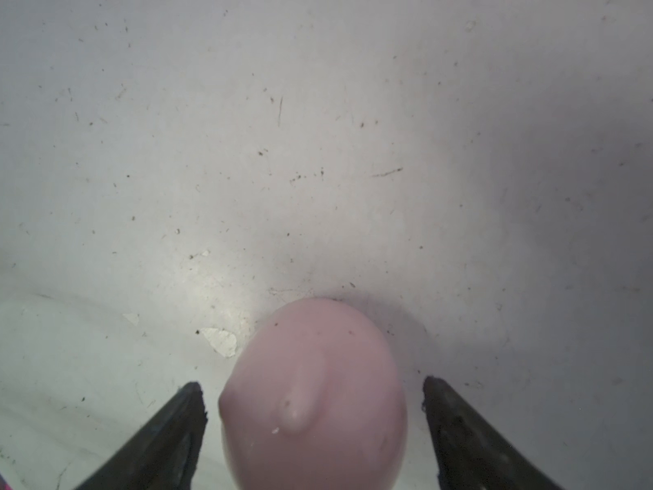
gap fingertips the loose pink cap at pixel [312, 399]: 24 mm
